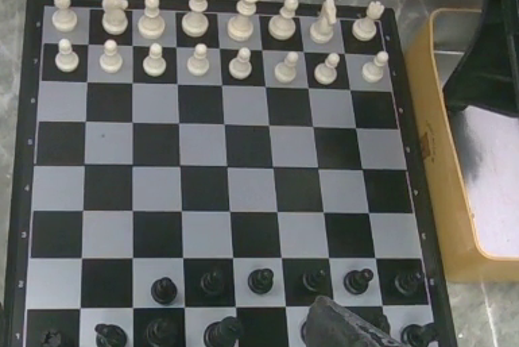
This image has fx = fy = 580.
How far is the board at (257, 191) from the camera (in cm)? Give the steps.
Real span ~ 27.7 cm
Edges: (12, 191), (425, 191)
Span in pixels = 425 - 12 = 413 px
Depth = focal length * real span / span in pixels = 580 * 27.7 / 413 = 38.9 cm
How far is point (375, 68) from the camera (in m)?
0.421
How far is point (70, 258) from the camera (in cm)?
36.1
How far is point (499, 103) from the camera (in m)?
0.379
